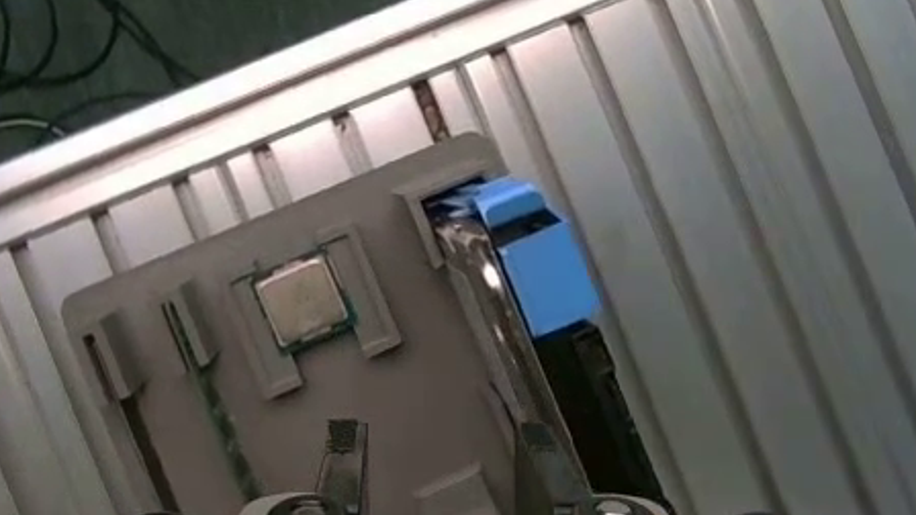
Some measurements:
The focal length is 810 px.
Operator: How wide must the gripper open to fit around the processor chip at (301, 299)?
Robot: 3.4 centimeters.
